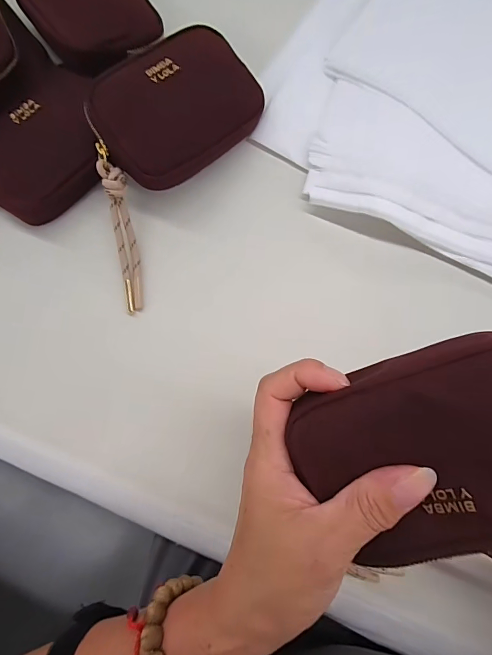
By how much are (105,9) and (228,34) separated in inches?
3.60

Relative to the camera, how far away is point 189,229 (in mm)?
285

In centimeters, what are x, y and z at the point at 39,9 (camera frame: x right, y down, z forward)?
(-14.7, -22.7, 26.6)

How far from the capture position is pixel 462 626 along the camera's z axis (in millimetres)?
250

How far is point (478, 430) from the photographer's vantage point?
14.3 centimetres

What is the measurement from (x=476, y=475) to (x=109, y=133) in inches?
11.05

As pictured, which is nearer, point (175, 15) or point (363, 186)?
point (363, 186)

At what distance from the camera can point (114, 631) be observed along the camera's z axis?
0.694 ft

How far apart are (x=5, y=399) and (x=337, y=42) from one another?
1.227 ft

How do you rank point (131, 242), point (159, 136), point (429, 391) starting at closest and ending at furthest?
point (429, 391), point (159, 136), point (131, 242)

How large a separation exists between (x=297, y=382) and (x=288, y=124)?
8.17 inches

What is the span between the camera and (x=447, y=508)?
0.159 meters

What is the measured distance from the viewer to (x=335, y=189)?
269mm

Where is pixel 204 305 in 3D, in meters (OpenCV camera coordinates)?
(-0.033, -0.017, 0.291)

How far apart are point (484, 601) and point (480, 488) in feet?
0.567

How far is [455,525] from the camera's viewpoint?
0.158 meters

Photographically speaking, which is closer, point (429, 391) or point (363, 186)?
point (429, 391)

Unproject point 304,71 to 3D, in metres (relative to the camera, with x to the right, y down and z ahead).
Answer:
(0.044, -0.196, 0.286)

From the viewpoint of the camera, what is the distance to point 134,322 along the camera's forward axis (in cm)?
28.2

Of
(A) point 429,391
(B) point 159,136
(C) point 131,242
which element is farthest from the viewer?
(C) point 131,242

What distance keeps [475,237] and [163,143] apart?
0.224 metres

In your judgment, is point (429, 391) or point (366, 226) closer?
point (429, 391)

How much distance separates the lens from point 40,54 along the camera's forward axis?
0.939ft
